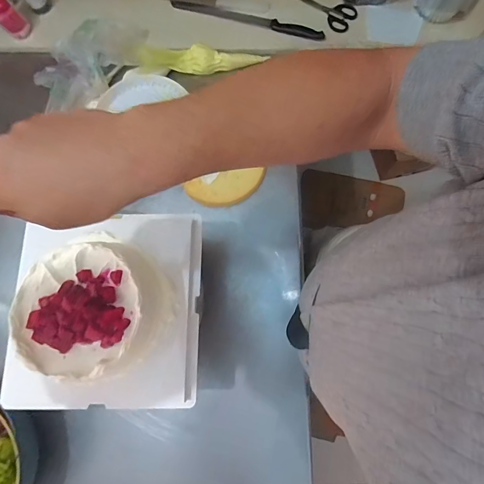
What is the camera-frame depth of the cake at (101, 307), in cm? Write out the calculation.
Edge pixels: (11, 308), (173, 308)
Physical size parallel to the image plane ~ 23.2 cm
Size in pixels = 173 - 11 = 162 px
Focal length ~ 330 px
Distance = focal length * physical size / size in pixels = 330 * 23.2 / 162 = 47.3 cm
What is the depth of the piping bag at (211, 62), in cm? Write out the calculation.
Edge pixels: (136, 58), (270, 58)
Physical size parallel to the image plane ~ 29.3 cm
Size in pixels = 270 - 136 = 134 px
Distance = focal length * physical size / size in pixels = 330 * 29.3 / 134 = 72.2 cm
